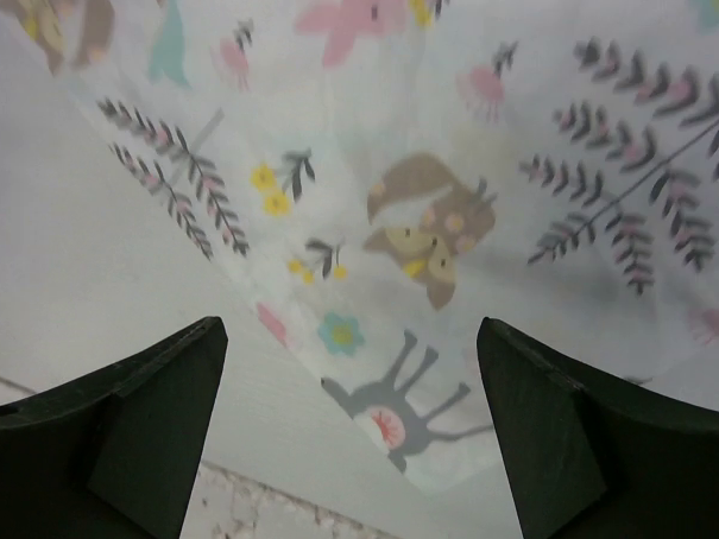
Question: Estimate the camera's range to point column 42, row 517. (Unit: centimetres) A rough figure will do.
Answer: 7

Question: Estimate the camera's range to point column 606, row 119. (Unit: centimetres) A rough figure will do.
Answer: 18

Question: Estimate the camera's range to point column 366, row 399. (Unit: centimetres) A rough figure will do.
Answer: 25

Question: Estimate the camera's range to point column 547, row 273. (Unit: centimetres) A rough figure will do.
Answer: 20

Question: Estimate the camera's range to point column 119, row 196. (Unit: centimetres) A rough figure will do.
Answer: 25

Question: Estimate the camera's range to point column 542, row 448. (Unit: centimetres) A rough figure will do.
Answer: 10

